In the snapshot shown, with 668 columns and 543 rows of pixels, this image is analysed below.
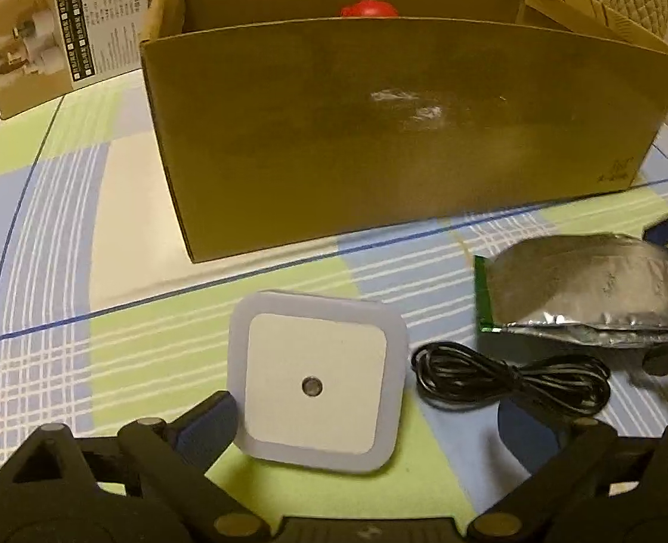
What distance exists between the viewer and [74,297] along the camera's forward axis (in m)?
0.24

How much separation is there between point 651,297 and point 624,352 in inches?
1.82

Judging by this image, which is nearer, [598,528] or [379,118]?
[598,528]

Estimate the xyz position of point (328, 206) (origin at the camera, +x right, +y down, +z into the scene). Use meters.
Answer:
(-0.003, -0.037, 0.253)

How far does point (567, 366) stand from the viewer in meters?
0.19

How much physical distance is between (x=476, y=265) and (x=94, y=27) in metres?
0.44

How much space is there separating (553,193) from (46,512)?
338 millimetres

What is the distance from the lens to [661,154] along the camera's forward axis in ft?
1.26

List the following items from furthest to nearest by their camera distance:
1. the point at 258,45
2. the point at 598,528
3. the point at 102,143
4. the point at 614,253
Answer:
1. the point at 102,143
2. the point at 614,253
3. the point at 258,45
4. the point at 598,528

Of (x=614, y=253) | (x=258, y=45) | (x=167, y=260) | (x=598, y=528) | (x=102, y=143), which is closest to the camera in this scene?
(x=598, y=528)

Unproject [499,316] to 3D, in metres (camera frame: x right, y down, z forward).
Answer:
(0.081, 0.022, 0.208)

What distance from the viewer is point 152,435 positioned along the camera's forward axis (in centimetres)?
8.9

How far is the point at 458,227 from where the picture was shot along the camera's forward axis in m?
0.28

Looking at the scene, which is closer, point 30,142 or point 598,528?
point 598,528

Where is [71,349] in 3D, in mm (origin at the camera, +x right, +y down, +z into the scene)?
(-147, 41, 215)

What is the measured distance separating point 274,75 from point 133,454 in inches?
6.20

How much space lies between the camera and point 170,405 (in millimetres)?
199

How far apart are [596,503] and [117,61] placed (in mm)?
531

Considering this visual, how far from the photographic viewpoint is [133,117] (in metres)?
0.36

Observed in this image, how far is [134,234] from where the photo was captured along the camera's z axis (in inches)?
10.71

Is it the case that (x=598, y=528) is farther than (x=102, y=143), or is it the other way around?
(x=102, y=143)

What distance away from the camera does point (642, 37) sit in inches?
10.11

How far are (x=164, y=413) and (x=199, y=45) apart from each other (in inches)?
6.45
